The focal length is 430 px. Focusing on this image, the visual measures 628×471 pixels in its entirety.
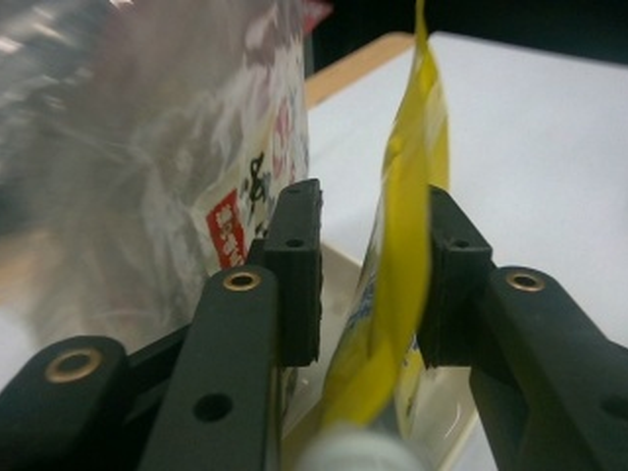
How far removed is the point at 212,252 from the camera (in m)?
0.124

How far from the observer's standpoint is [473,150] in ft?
1.388

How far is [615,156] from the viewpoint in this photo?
15.34 inches

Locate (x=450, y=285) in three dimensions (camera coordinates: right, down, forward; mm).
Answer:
(26, 10, 81)

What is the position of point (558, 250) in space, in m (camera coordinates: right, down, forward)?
(0.189, 0.011, 0.319)

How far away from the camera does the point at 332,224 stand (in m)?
0.370

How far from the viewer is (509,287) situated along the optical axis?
73mm

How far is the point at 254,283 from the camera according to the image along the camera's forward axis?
7.7cm

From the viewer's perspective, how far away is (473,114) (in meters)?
0.471

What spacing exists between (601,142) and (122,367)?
0.480 m

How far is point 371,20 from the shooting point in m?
1.391

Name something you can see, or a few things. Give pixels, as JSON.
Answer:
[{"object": "clear bag", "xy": [142, 128]}, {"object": "yellow packet", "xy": [407, 236]}]

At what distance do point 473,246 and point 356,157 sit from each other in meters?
0.370

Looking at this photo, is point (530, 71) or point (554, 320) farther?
point (530, 71)

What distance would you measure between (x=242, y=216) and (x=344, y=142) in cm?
34.3

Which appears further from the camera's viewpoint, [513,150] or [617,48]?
[617,48]

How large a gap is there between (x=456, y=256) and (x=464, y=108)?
45.6cm

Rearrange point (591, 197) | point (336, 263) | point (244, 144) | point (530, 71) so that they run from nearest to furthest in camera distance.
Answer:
1. point (244, 144)
2. point (336, 263)
3. point (591, 197)
4. point (530, 71)
